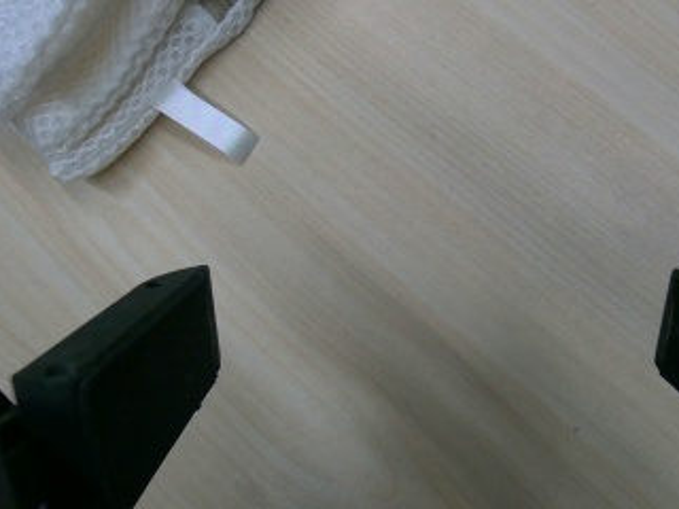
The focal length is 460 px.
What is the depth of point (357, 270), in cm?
14.0
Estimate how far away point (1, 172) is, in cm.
15.2
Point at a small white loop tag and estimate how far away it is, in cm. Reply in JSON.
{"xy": [206, 124], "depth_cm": 14.4}
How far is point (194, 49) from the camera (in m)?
0.141
